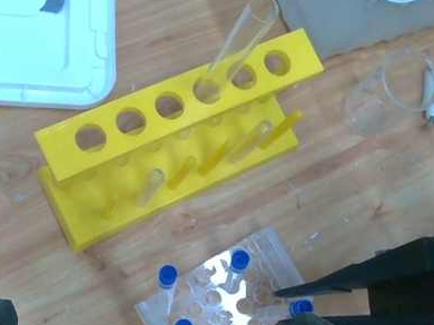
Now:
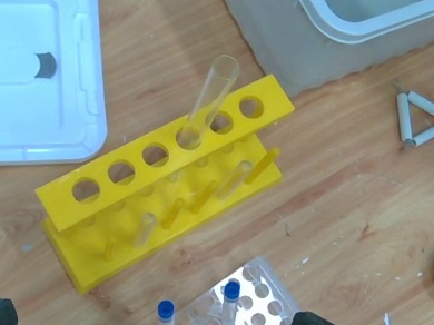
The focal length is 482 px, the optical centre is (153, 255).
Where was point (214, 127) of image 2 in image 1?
[235, 81]
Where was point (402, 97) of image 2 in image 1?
[430, 71]
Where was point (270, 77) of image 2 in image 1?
[301, 32]
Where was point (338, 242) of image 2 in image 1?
[350, 219]
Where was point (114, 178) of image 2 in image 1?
[122, 128]
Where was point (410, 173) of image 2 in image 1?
[430, 152]
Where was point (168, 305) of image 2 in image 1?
[171, 271]
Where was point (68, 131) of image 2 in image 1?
[73, 74]
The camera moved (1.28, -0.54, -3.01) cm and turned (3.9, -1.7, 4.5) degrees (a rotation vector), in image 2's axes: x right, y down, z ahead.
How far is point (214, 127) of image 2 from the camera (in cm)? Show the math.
In image 1: (235, 81)
Lens distortion: small
Without the rotation = (235, 81) rotated by (-3.9, 1.7, -4.5) degrees = (235, 110)
Disparity in x = 235 - 214 = 21 px
Pixels from centre = 235 - 153 = 82 px
Depth = (focal length · move right - pixels from centre · move ahead) / disparity = (482 · 1.28 - 82 · (-3.01)) / 21 = (616.96 - (-246.82)) / 21 = 863.78 / 21 = 41.1 cm
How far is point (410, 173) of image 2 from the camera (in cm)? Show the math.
In image 1: (430, 152)
Lens distortion: small
Without the rotation = (430, 152) rotated by (-3.9, 1.7, -4.5) degrees = (438, 162)
Disparity in x = 438 - 410 = 28 px
Pixels from centre = 438 - 153 = 285 px
Depth = (focal length · move right - pixels from centre · move ahead) / disparity = (482 · 1.28 - 285 · (-3.01)) / 28 = (616.96 - (-857.85)) / 28 = 1474.81 / 28 = 52.7 cm
